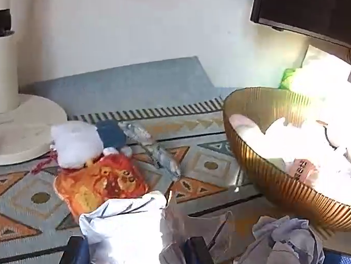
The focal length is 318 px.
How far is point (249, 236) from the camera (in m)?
0.278
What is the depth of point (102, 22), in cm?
44.1
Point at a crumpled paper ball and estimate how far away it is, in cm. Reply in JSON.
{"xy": [134, 251], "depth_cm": 11.5}
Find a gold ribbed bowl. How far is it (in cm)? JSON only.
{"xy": [303, 197], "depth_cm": 24.1}
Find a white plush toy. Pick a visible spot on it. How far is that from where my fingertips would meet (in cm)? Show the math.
Where the fingertips would meet: at (133, 246), depth ≈ 13.1 cm
White plush toy: at (78, 139), depth ≈ 31.6 cm
Forward = object depth - fingertip depth = 31.6 - 13.1 = 18.5 cm
Right of the fingertips ≈ -5.6 cm
Down from the fingertips ≈ -5.9 cm
Total distance = sqrt(forward^2 + right^2 + down^2) = sqrt(18.5^2 + (-5.6)^2 + (-5.9)^2) = 20.2 cm
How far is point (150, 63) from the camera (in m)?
0.512
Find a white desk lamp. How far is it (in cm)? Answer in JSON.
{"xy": [6, 123], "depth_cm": 35.6}
